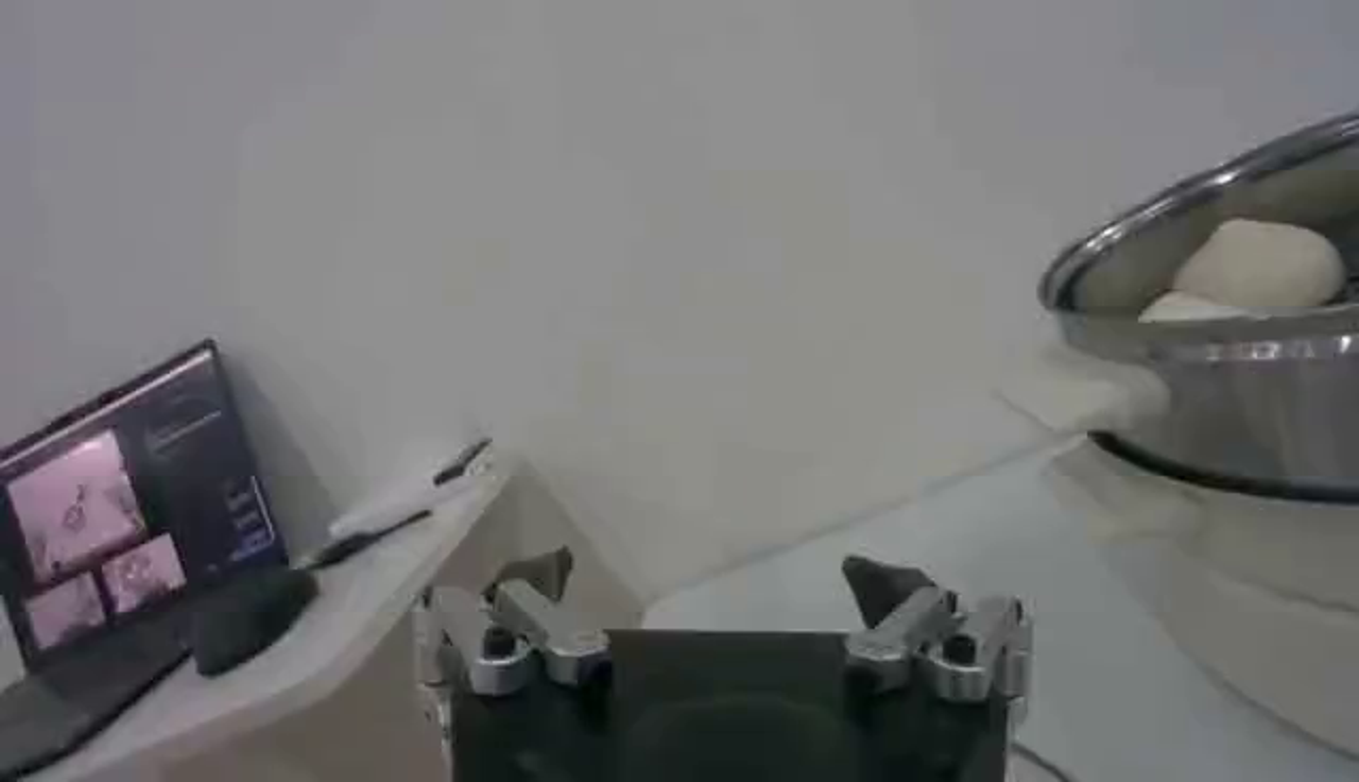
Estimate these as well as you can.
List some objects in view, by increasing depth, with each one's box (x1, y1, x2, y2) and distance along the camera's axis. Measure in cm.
1. silver metal pot: [1038, 113, 1359, 502]; 24.8 cm
2. black computer mouse: [189, 570, 319, 676]; 51.6 cm
3. black laptop: [0, 342, 287, 778]; 75.1 cm

